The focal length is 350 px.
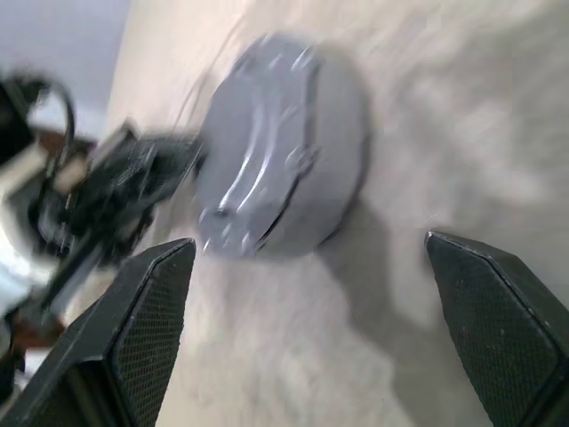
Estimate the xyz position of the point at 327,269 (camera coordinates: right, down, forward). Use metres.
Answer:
(0.018, 0.021, 0.130)

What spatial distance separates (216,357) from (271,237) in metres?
0.106

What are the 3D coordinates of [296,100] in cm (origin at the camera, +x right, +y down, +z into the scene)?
(0.5, -3.6, 11.1)

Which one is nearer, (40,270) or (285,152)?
(285,152)

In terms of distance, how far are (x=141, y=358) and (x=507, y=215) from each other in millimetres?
90

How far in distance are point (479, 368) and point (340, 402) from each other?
0.059 m

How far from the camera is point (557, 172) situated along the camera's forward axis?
8.0cm

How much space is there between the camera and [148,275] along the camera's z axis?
72mm

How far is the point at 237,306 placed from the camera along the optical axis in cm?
17.8

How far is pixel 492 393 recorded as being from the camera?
71 mm

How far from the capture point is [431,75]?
107 millimetres

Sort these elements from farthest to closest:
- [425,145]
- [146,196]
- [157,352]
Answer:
1. [146,196]
2. [425,145]
3. [157,352]

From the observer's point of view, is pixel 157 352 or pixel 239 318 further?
pixel 239 318

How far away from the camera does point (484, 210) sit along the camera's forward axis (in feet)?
0.299

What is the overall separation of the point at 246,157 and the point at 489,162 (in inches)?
2.86

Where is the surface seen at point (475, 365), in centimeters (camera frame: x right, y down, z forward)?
(4.3, 3.3, 7.6)

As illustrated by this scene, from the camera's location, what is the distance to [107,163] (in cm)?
16.7

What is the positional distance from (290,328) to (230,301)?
0.050m

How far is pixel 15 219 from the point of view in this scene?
0.566 ft

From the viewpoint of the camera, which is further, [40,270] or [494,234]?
[40,270]

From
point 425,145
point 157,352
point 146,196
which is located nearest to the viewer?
point 157,352

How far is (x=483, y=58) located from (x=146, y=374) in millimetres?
113

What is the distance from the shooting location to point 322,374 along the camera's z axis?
0.418 ft
